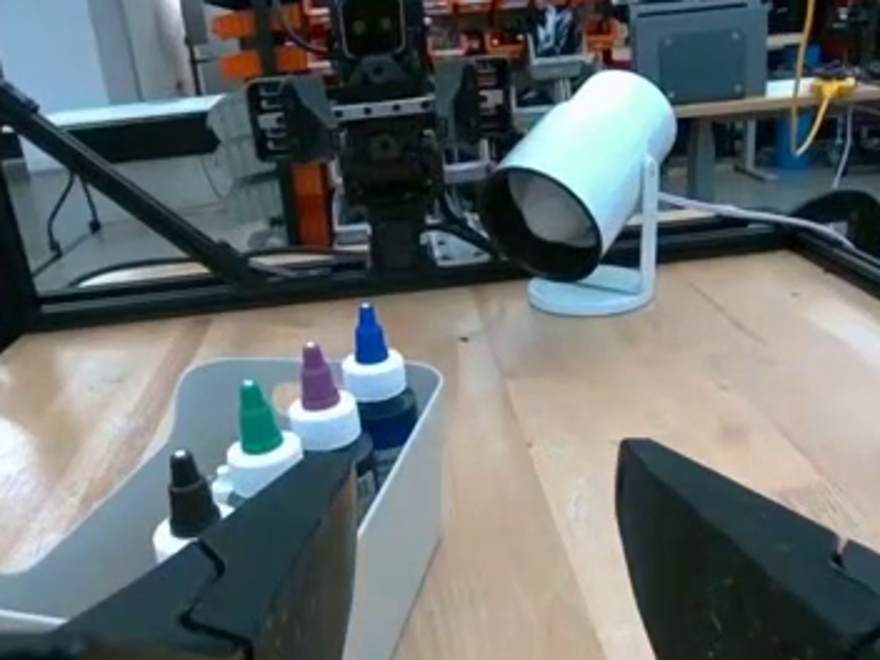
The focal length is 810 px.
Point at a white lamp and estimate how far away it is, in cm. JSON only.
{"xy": [576, 173], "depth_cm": 54.5}
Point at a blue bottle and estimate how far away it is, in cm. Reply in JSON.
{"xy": [371, 368], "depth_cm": 32.9}
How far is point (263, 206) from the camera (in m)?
2.71
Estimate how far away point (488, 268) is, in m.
0.71
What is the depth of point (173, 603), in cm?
6.2
